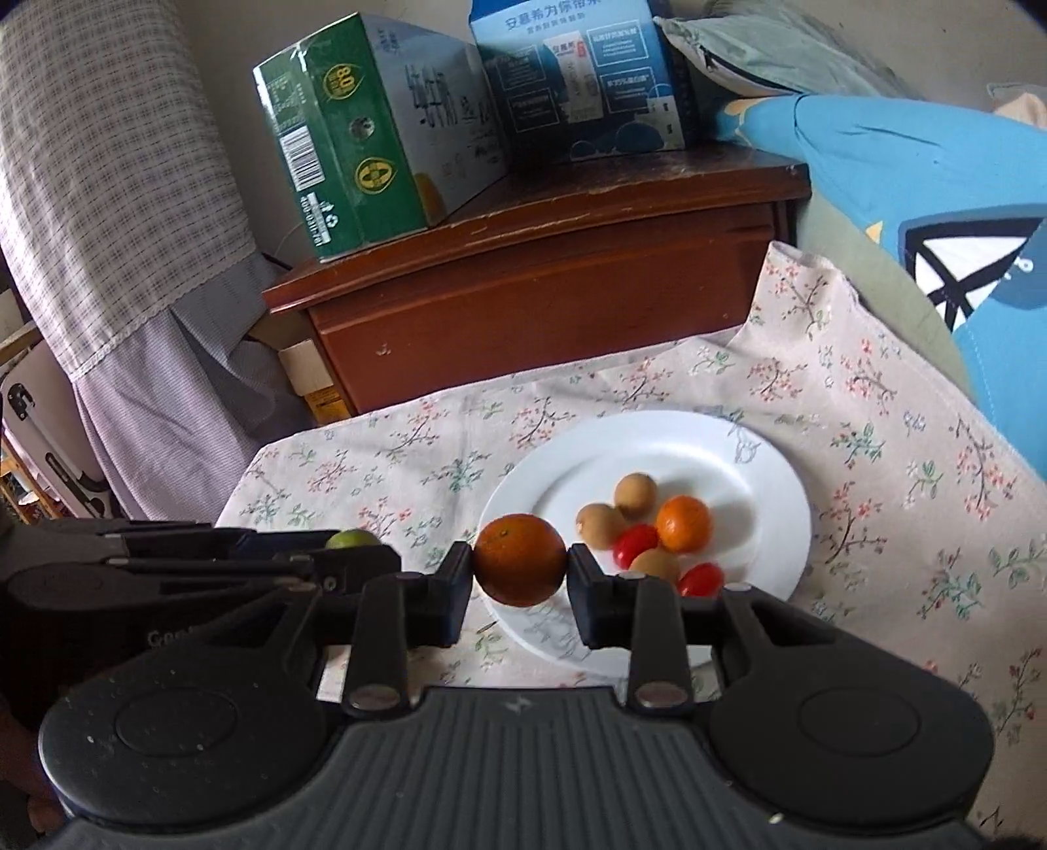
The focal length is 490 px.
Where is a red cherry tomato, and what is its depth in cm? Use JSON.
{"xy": [641, 538], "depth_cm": 26.3}
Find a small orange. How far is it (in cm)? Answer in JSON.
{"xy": [685, 518], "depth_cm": 25.4}
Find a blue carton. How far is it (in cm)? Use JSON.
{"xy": [587, 78], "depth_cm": 45.1}
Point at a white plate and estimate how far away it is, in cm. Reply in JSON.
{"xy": [710, 458], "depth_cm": 31.3}
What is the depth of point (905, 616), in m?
0.184
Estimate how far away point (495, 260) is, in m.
0.385
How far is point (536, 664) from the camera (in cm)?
24.0
